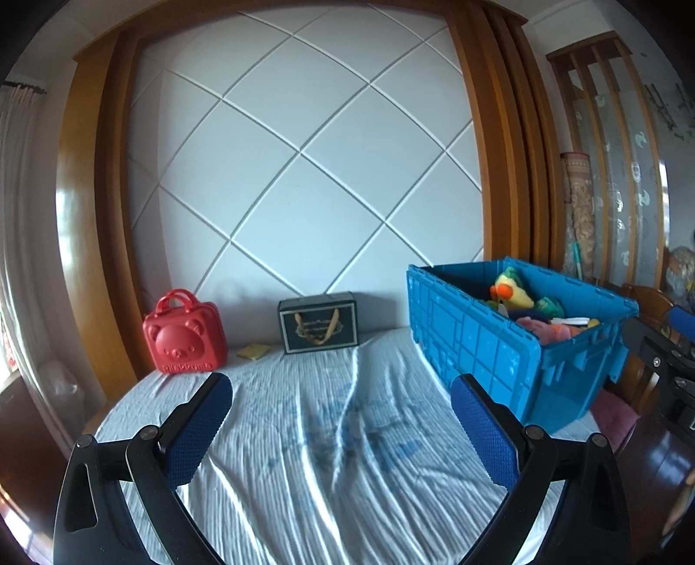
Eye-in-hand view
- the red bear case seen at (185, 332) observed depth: 78.0 cm
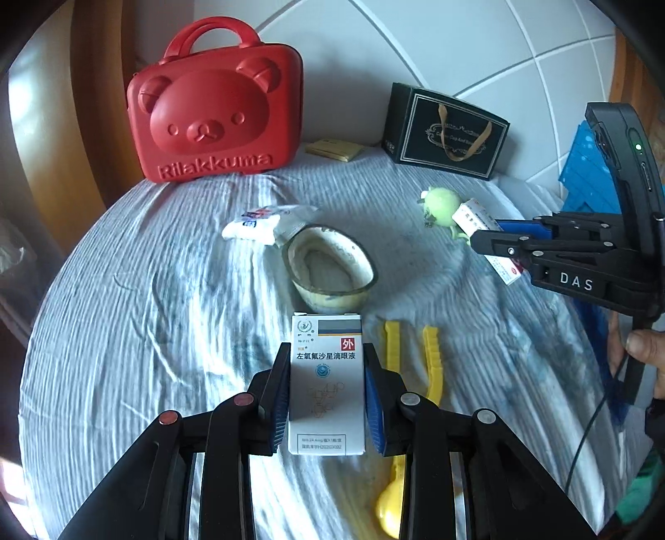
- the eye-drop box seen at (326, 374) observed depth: 10.0 cm
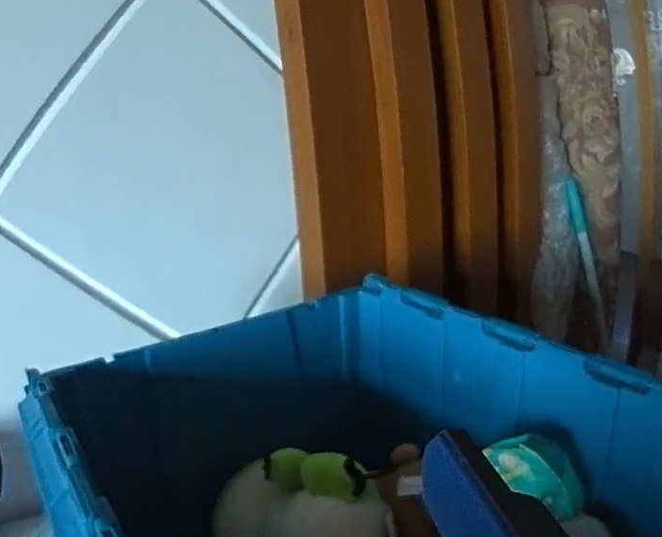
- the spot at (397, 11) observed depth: 78.3 cm
